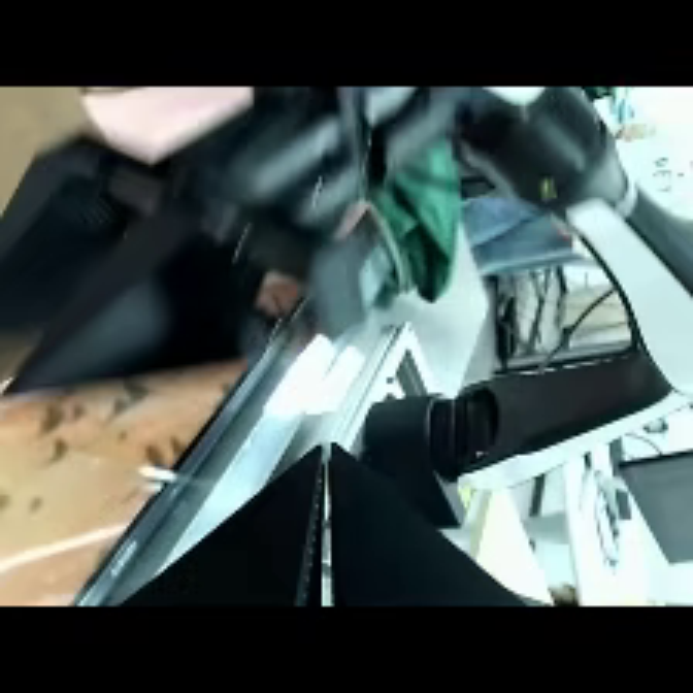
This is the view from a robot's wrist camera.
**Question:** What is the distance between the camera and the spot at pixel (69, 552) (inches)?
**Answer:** 18.3

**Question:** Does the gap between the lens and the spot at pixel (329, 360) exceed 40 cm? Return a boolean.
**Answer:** true

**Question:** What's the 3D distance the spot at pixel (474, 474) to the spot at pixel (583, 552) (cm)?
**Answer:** 103.6

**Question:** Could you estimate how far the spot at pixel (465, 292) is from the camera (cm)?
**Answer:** 117.2

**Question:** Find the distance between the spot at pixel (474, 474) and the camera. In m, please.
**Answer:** 0.715

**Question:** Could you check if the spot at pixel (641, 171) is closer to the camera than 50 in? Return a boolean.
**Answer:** false

